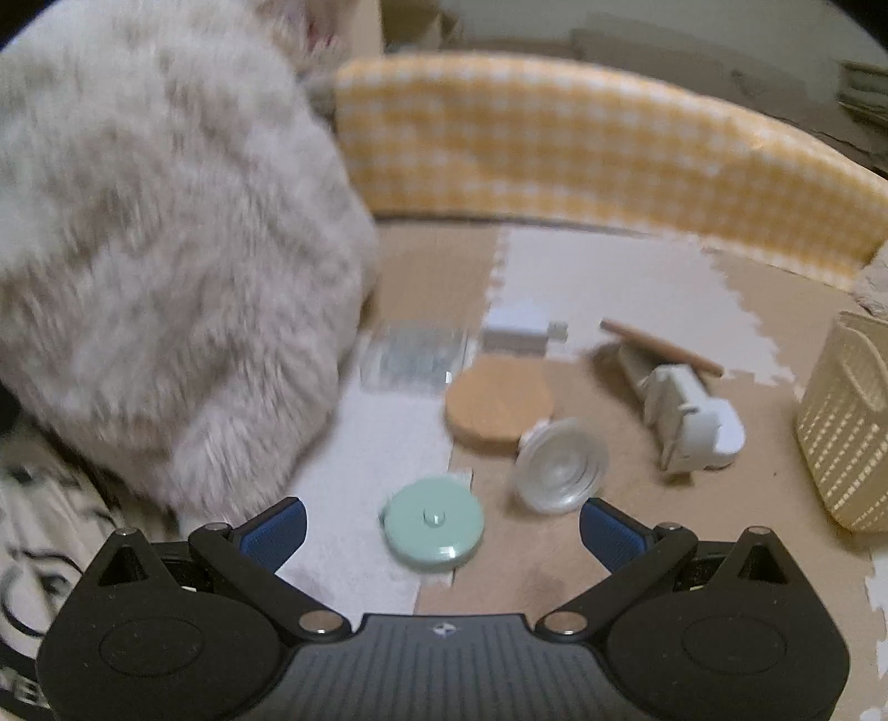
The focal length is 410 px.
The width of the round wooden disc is 6.7 centimetres.
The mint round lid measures 4.9 centimetres across.
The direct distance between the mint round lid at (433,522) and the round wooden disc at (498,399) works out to 9.0 centimetres.
